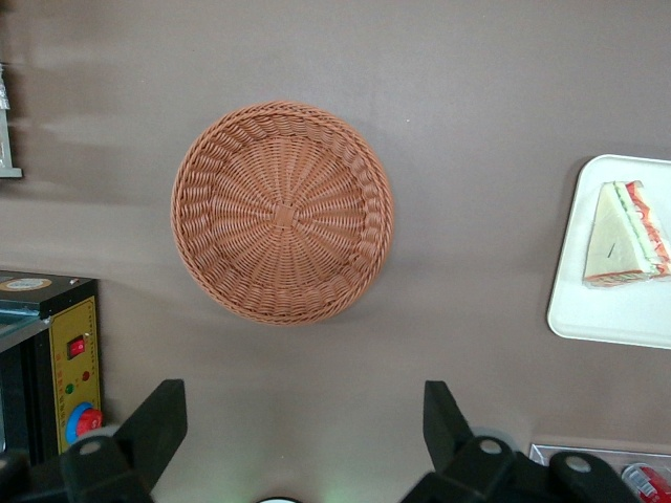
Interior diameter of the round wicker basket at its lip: 0.27 m
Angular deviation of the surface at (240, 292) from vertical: 34 deg
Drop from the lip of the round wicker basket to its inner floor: 0.04 m
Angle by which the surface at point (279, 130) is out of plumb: 37 deg
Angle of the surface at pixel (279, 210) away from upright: 86 deg
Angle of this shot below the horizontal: 78 deg
